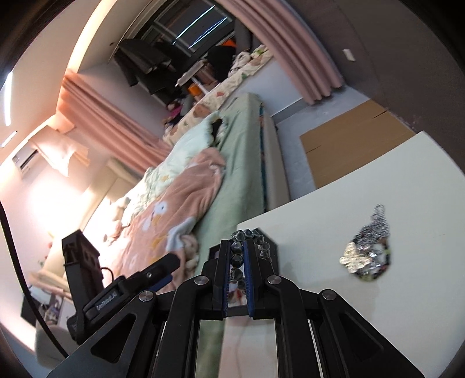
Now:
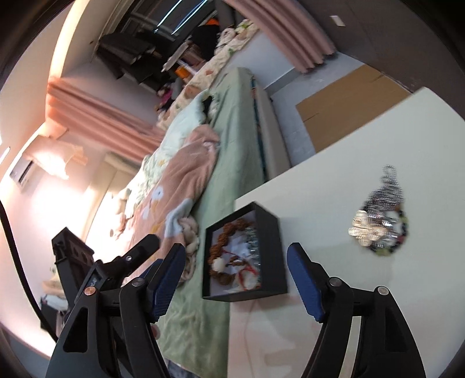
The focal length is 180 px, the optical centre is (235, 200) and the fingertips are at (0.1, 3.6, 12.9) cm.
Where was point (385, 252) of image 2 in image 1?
[369, 278]
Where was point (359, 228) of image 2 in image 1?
[349, 258]
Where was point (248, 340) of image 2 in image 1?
[239, 355]
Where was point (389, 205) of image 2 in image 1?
[375, 238]
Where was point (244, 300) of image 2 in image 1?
[240, 315]
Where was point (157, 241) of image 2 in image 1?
[176, 260]
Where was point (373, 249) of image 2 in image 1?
[359, 276]
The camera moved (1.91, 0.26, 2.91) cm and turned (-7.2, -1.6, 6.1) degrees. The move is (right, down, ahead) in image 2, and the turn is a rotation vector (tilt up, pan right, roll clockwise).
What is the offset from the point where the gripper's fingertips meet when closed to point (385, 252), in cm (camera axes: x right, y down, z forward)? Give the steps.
In image 1: (369, 278)
Lens distortion: too large to triangulate
Estimated depth ≈ 13.0 cm
Right of the camera ≈ 15.4 cm
Down from the camera ≈ 5.4 cm
Offset = (right, down, depth) - fingertips = (15.4, 5.4, 13.0) - (0.1, 3.6, 12.9) = (15.3, 1.8, 0.1) cm
Between the fingers? no
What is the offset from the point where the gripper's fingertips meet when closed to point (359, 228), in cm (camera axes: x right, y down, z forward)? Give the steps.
In image 1: (349, 258)
Lens distortion: too large to triangulate
Estimated depth ≈ 16.0 cm
Right of the camera ≈ 13.6 cm
Down from the camera ≈ 3.1 cm
Offset = (right, down, depth) - fingertips = (13.6, 3.1, 16.0) - (0.1, 3.6, 12.9) = (13.5, -0.5, 3.1) cm
Between the fingers? no
